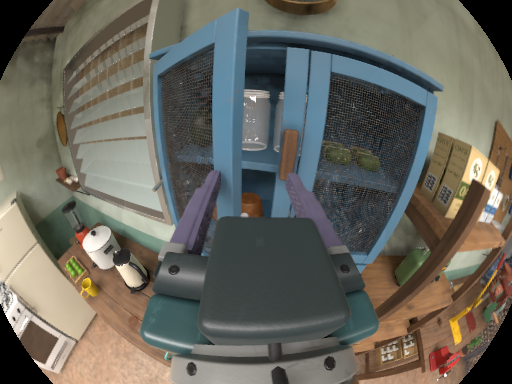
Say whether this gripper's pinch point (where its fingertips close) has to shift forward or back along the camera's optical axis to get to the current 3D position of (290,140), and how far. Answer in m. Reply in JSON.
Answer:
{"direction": "forward", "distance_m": 0.056}

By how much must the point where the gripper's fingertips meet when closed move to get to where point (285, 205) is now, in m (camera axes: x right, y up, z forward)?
(0.055, -0.037, 0.128)

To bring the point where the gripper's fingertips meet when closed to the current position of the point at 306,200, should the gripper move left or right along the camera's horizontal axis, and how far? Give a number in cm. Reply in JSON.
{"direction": "right", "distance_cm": 3.9}

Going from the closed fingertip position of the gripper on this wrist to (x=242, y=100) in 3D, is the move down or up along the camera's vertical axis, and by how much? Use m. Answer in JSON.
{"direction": "up", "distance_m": 0.064}

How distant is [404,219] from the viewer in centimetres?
48.5

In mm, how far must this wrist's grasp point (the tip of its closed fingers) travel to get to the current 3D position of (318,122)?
136

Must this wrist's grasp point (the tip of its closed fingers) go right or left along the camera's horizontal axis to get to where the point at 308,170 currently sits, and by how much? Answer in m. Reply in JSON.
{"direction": "right", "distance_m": 0.085}

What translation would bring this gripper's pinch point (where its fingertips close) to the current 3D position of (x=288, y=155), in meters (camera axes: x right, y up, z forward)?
(0.049, 0.039, 0.067)

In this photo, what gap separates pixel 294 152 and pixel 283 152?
0.052 feet

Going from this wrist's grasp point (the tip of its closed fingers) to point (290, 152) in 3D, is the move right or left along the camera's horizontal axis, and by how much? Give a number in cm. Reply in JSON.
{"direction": "right", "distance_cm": 5.1}

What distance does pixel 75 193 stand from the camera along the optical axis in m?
1.075

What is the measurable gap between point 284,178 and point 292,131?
0.238ft

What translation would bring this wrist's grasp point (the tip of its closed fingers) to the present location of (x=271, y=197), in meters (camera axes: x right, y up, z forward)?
(0.054, -0.032, 0.395)

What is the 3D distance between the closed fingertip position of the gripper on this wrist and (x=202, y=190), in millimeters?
60

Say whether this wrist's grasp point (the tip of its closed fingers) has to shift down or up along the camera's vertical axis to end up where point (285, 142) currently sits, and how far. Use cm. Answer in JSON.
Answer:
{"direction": "up", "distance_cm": 5.7}

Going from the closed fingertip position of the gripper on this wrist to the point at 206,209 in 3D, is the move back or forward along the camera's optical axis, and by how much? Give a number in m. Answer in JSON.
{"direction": "back", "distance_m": 0.060}

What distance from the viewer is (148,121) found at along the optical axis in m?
0.383

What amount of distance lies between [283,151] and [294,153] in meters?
0.016

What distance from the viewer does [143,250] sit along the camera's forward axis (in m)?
0.931

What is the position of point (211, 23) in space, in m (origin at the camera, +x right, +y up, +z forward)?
(-0.043, 0.161, 0.099)
